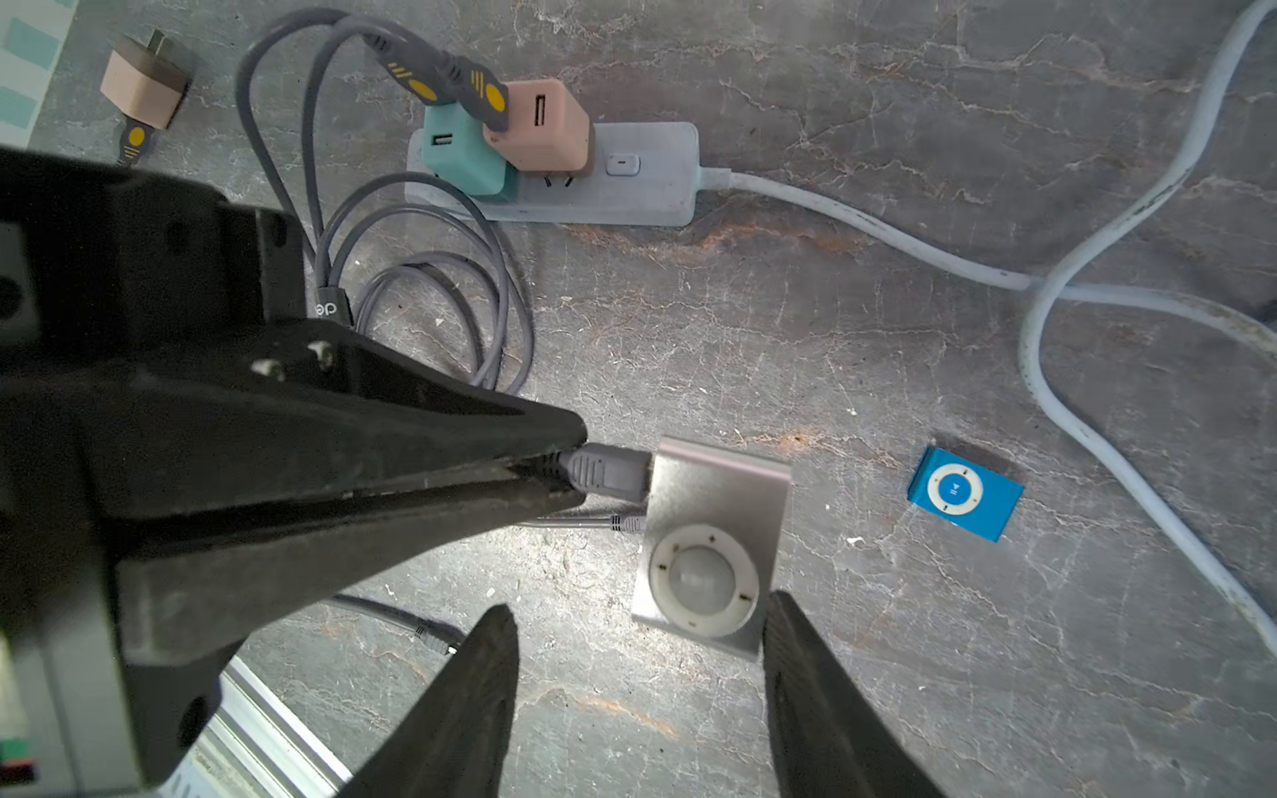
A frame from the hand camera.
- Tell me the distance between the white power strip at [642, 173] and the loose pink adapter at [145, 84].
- about 395 mm
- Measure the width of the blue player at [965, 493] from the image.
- about 28 mm
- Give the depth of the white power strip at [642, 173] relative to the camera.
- about 234 mm
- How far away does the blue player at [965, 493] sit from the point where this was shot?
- about 210 mm
